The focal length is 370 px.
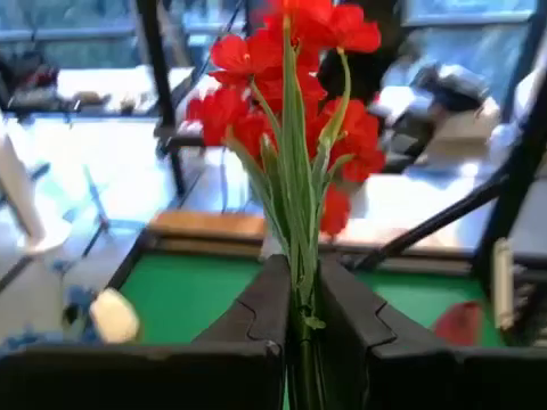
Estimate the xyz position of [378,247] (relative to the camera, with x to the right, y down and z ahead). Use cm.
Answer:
(22.6, 9.2, 79.8)

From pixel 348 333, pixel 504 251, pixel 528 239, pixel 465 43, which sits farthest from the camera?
pixel 465 43

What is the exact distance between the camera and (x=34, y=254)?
7.611ft

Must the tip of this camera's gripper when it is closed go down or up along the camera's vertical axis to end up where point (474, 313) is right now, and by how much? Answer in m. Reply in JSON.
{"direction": "down", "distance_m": 0.068}

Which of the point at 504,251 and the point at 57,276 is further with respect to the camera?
the point at 57,276

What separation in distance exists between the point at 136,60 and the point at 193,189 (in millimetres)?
1489

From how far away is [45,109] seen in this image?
6.752 ft

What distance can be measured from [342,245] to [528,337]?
43.9 centimetres

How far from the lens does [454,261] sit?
2.553 ft

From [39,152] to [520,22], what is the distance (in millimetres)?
4375

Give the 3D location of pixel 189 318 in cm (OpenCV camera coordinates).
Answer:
(-16.0, 21.6, 69.9)

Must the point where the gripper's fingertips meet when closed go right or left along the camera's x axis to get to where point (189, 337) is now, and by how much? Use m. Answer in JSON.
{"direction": "left", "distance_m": 0.160}

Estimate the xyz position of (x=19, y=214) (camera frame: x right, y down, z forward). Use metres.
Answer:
(-1.607, 0.061, 2.287)

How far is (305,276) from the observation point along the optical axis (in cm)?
10.2

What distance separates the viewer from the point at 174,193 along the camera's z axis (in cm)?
284.2

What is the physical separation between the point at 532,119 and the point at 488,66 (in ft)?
10.242

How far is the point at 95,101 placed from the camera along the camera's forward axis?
2.108m

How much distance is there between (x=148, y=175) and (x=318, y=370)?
10.446 feet

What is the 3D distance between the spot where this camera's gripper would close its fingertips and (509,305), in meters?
0.698

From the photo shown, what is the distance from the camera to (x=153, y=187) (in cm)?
293.5

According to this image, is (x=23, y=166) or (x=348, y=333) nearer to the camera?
(x=348, y=333)

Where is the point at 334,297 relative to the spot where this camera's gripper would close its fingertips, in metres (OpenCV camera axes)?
(0.004, -0.001, -0.033)

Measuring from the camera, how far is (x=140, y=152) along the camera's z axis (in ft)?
11.321

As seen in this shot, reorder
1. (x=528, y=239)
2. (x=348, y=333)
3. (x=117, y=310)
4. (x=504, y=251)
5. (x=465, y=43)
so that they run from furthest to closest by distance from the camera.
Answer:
(x=465, y=43), (x=528, y=239), (x=504, y=251), (x=117, y=310), (x=348, y=333)

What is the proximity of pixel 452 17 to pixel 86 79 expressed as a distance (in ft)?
9.198

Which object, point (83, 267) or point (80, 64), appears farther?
point (80, 64)

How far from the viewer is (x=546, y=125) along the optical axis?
0.539 m
